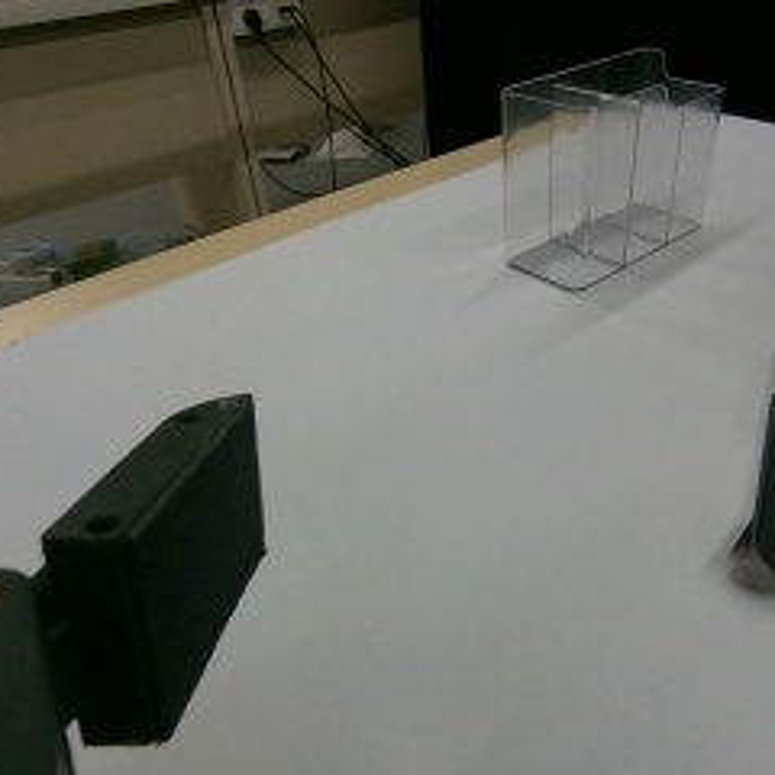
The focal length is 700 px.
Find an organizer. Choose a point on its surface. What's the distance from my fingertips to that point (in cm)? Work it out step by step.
Where the fingertips would meet: at (515, 434), depth ≈ 11.4 cm
Organizer: at (608, 124), depth ≈ 36.7 cm
Ahead = object depth - fingertip depth = 36.7 - 11.4 = 25.3 cm
Right of the fingertips ≈ 7.1 cm
Down from the fingertips ≈ -14.6 cm
Total distance = √(ahead² + right² + down²) = √(25.3² + 7.1² + (-14.6)²) = 30.1 cm
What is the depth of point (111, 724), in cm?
7.2
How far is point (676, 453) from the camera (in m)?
0.30
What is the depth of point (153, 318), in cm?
40.5
